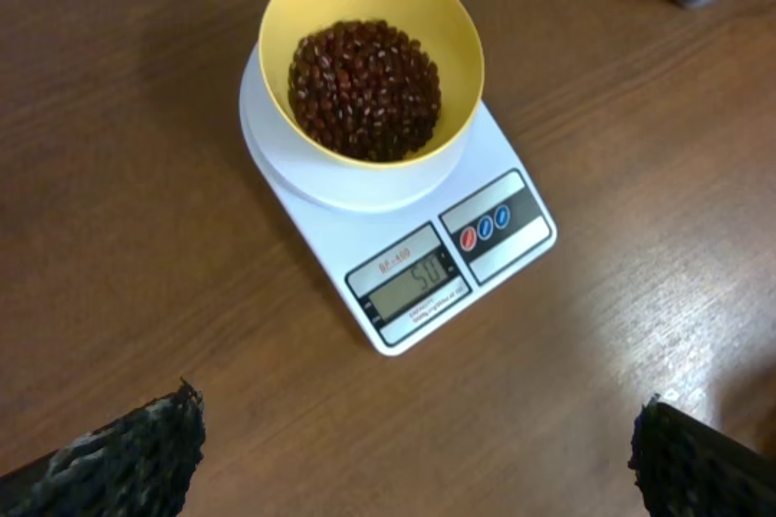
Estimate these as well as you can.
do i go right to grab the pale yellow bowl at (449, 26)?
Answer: Yep.
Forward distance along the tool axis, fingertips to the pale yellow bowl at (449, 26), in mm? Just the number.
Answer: 235
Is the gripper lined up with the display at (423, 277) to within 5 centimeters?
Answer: Nope.
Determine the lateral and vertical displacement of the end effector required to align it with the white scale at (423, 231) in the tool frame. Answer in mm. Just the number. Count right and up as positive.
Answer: -2, -47
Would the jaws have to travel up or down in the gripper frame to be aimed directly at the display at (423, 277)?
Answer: down
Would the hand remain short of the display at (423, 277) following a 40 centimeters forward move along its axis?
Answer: Nope.
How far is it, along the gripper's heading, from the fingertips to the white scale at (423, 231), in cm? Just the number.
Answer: 21.2
